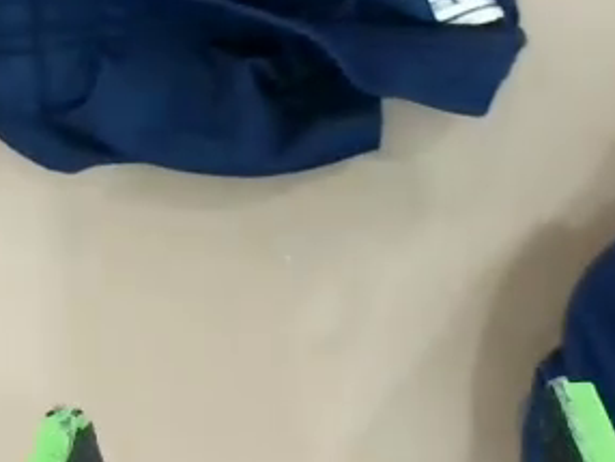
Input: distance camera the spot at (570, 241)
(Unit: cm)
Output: Around 35.9 centimetres.
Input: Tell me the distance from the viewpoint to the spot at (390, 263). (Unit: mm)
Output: Roughly 353 millimetres.
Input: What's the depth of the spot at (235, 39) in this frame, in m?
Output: It's roughly 0.299 metres from the lens.
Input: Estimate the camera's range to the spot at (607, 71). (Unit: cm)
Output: Estimated at 34.3 centimetres.
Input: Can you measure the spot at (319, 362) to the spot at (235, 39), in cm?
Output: About 15.2 centimetres, straight-line.
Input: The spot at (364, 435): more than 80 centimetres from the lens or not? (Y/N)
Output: N
